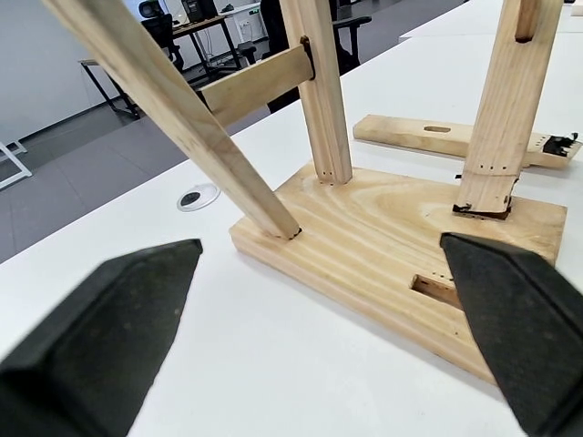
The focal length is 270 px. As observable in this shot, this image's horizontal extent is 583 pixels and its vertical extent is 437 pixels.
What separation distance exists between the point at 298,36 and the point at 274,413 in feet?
0.904

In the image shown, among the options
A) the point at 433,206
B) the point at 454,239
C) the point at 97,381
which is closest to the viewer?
the point at 97,381

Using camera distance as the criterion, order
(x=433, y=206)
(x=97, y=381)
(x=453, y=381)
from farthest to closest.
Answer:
(x=433, y=206) → (x=453, y=381) → (x=97, y=381)

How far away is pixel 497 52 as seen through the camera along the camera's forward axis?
173 mm

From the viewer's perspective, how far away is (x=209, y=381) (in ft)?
0.660

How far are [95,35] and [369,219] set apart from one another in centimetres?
20.9

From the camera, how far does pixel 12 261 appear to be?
35.5 cm

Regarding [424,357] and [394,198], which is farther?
[394,198]

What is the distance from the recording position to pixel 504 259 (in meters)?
0.066

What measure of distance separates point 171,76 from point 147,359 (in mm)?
145

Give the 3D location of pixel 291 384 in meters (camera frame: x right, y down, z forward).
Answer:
(-0.008, 0.103, 0.188)

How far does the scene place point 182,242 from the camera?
0.088m

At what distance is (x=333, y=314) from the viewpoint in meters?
0.216

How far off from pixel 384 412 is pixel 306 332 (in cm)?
7.2

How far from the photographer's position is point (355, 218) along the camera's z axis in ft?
0.805

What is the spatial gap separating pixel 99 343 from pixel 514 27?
244 millimetres

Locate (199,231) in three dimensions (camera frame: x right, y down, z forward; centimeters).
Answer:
(-12.5, -0.2, 33.0)

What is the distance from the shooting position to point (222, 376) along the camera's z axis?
0.202m

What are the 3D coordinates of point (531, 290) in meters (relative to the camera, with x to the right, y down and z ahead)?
(0.049, 0.012, 0.059)

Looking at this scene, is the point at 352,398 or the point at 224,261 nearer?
the point at 352,398

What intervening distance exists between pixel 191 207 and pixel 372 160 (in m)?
0.247

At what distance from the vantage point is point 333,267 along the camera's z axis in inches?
8.38

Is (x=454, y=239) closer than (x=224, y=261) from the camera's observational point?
Yes
